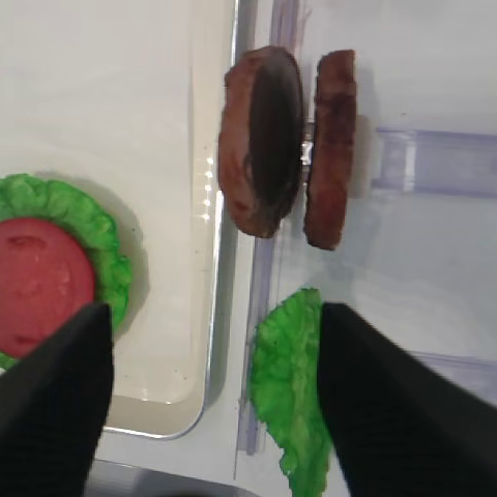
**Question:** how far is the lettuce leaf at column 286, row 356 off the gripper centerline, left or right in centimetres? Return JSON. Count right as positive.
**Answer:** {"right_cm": 4.2}

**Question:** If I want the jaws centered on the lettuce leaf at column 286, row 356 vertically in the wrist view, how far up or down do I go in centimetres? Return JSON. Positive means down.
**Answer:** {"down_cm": 10.5}

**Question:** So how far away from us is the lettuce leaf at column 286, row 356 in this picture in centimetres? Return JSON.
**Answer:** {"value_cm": 29.0}

